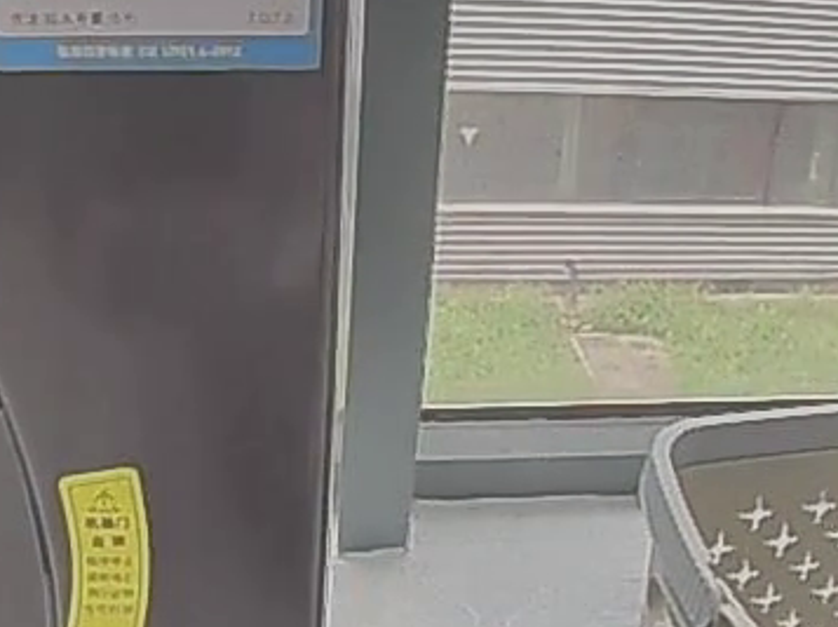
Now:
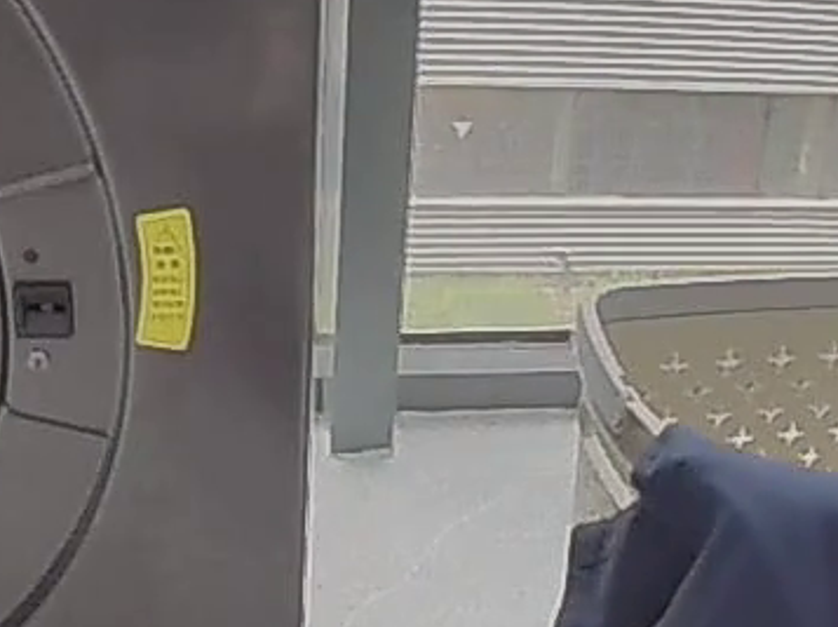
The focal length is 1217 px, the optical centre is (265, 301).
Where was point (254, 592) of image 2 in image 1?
out of view
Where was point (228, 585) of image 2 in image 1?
out of view
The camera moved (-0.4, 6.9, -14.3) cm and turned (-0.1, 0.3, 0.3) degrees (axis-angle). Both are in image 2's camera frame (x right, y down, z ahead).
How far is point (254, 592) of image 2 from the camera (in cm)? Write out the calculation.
In image 1: out of view, so can't triangulate
Depth by eye: about 49.4 cm
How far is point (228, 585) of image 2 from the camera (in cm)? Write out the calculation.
In image 1: out of view, so can't triangulate
Depth by eye: about 49.2 cm
